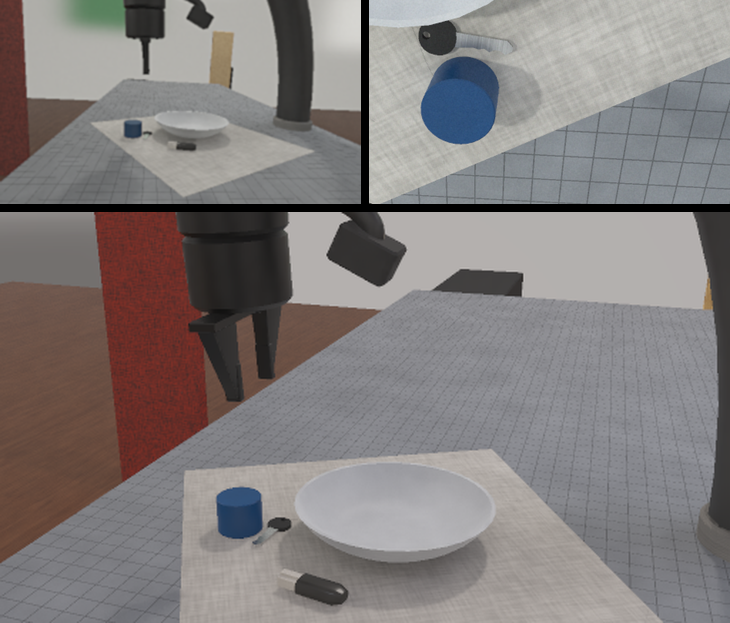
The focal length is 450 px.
- Which is nearer to us in this shot, the key located at (453, 38) or the spot at (567, 194)?
- The key located at (453, 38)
- Which is nearer to us in this shot, the spot at (418, 173) or the cylinder located at (460, 100)?
- The cylinder located at (460, 100)
- Depth to the spot at (588, 21), please. [centimeters]
- 21.4 cm
